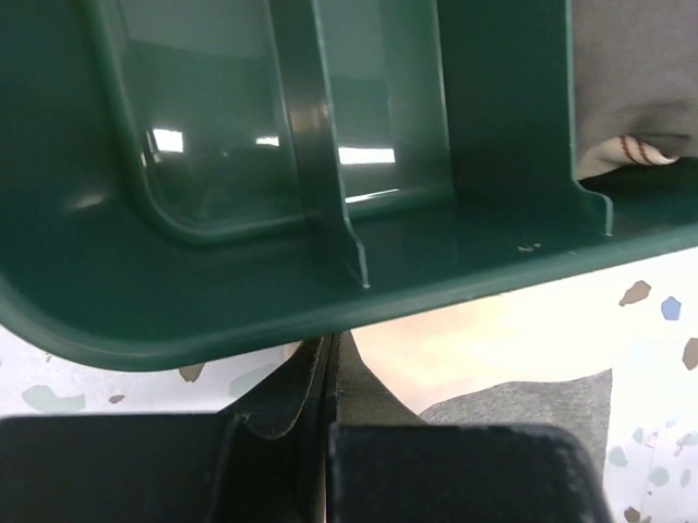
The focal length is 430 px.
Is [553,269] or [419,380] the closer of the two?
[553,269]

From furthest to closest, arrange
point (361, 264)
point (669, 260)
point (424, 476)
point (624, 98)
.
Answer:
1. point (669, 260)
2. point (624, 98)
3. point (361, 264)
4. point (424, 476)

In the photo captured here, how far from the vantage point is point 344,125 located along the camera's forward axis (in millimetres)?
153

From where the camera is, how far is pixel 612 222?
4.09 inches

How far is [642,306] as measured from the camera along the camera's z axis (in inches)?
8.17

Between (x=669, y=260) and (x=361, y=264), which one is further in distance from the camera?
(x=669, y=260)

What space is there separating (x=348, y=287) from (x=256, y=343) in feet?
0.070

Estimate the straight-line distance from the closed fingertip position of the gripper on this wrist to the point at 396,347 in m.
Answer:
0.040

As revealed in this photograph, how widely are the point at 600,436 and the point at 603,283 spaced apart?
0.082 m

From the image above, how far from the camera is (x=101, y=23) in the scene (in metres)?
0.128

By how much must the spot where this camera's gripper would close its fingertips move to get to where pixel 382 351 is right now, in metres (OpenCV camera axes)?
(0.019, 0.012, 0.029)

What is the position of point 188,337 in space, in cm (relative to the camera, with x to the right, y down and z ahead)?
(-3.0, 1.3, 7.5)

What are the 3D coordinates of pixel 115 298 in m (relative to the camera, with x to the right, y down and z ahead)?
(-0.049, 0.007, 0.085)

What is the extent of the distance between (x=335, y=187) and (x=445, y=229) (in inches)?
1.60

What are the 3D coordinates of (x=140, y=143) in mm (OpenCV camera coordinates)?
(-71, -40, 138)

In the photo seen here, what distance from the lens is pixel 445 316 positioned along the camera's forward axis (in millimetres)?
181

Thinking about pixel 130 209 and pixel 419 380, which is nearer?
pixel 130 209

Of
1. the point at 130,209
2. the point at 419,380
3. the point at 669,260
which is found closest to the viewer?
the point at 130,209

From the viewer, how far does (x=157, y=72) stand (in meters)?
0.136

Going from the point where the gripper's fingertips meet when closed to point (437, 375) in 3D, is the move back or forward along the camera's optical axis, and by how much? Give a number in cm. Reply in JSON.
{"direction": "forward", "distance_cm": 3.8}

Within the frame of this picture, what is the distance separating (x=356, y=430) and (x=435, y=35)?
158 millimetres

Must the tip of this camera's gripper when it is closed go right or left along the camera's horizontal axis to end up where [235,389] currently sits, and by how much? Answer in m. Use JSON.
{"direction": "left", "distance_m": 0.039}

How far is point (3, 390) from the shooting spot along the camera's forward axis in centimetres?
14.4

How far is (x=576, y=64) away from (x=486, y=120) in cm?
3.3

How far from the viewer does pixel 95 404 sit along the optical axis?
15.3cm

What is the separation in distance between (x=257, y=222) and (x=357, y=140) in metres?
0.047

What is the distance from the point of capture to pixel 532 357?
0.196 metres
